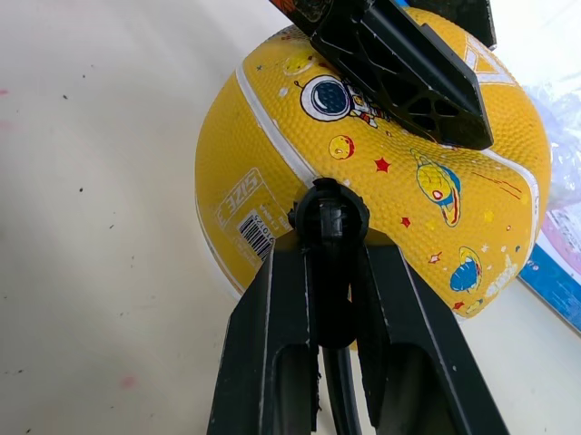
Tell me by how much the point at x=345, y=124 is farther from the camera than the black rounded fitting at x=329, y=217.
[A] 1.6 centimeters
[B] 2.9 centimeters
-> [B]
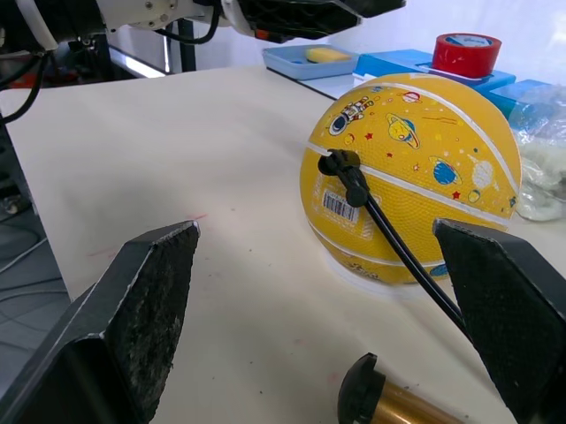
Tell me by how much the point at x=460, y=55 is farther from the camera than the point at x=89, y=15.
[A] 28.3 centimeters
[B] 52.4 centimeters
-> [A]
